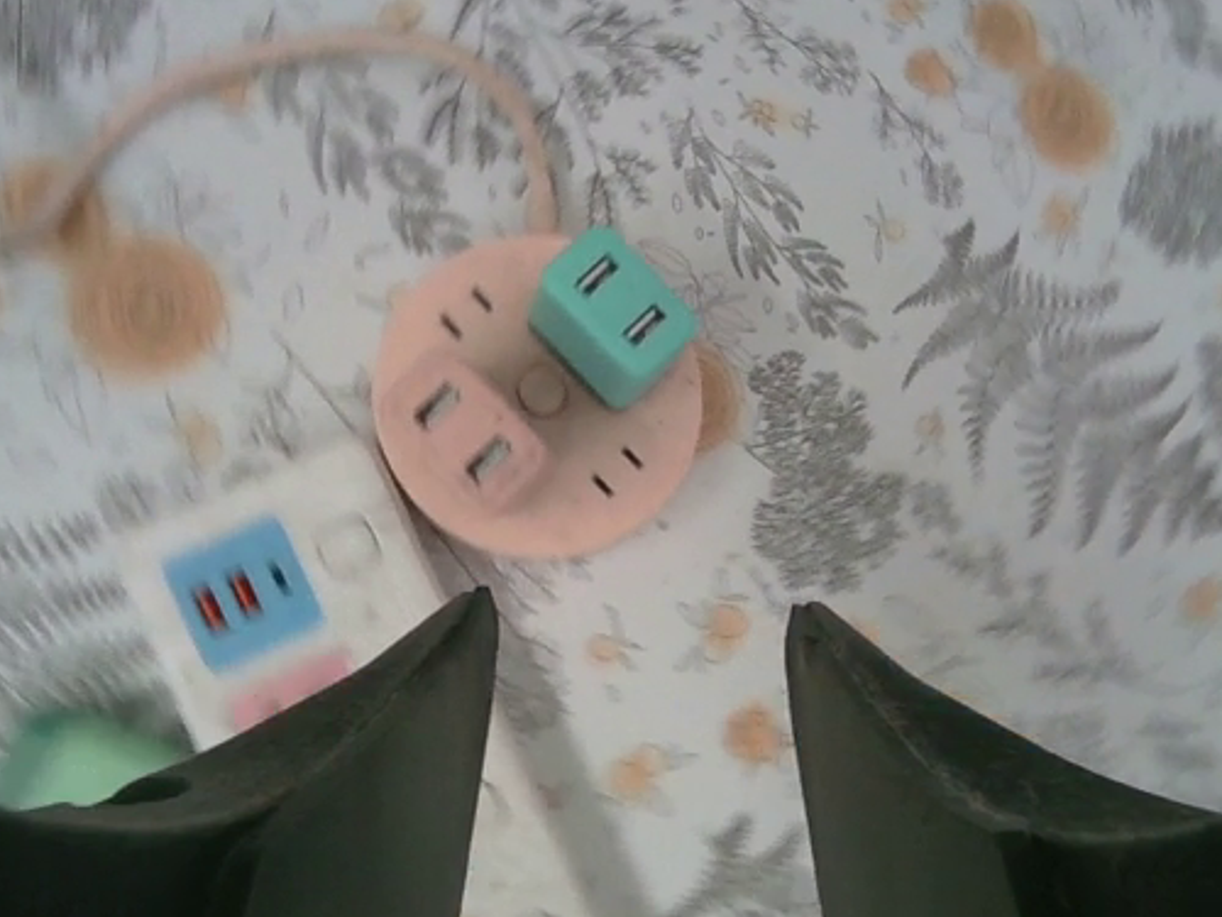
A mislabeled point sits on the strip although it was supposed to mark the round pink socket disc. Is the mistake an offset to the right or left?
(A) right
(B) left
B
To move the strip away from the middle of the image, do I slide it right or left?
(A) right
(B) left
B
